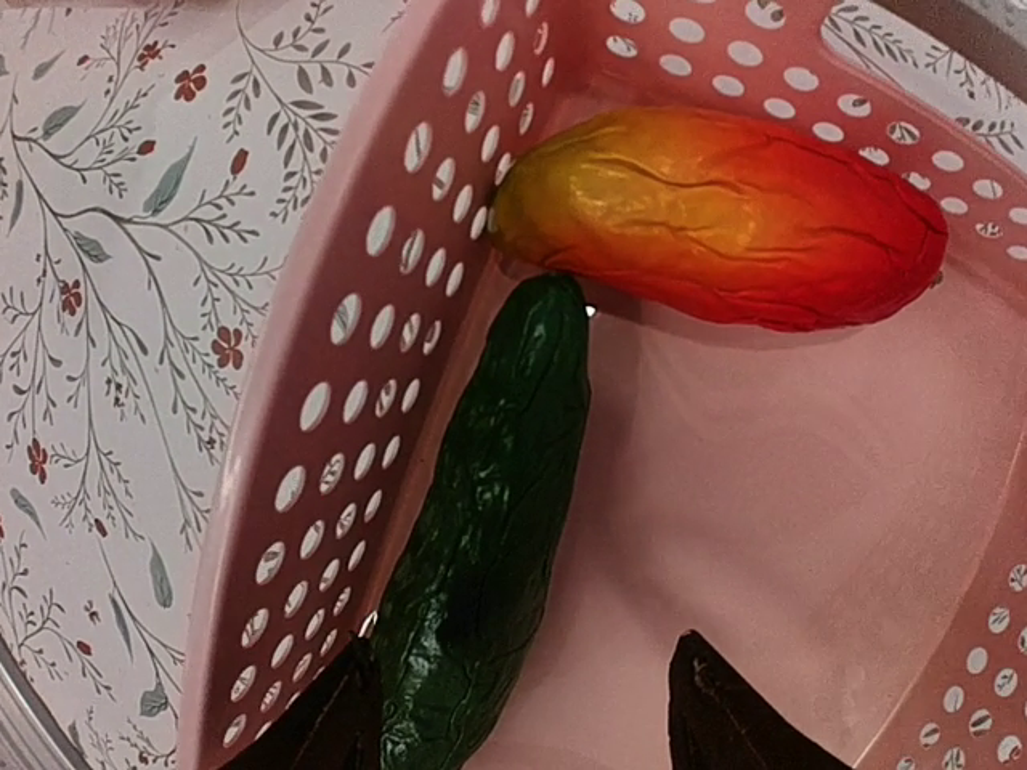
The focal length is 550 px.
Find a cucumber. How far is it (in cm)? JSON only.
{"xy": [461, 608], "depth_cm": 11.1}
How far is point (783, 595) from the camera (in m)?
0.141
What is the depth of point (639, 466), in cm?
14.5
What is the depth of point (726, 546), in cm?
14.3
